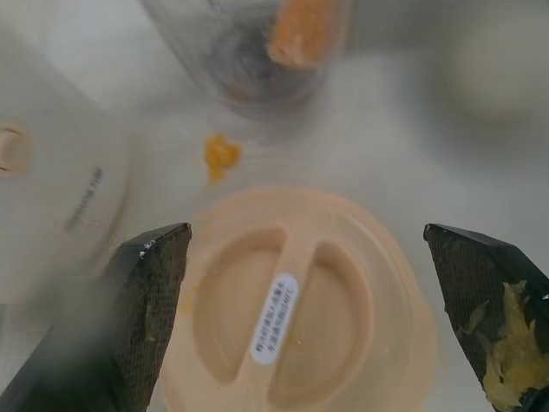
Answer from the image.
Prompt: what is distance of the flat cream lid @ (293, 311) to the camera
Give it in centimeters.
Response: 14.7 centimeters

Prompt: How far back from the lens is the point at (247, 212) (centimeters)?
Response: 17.3 centimeters

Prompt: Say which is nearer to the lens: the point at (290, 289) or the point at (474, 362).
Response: the point at (474, 362)

